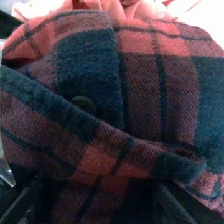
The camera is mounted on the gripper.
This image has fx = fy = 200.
Query: how far should the hand go to the side and up or down to be in front of the plaid shirt @ column 141, row 80
1: left by 0.020m and up by 0.048m
2: right by 0.020m and up by 0.048m
3: right by 0.020m and down by 0.048m
4: left by 0.020m and down by 0.048m
Result: 2: right by 0.020m and up by 0.048m
Query: Estimate the distance from the camera to the plaid shirt @ column 141, row 80.
1: 0.038m
2: 0.081m
Result: 2: 0.081m
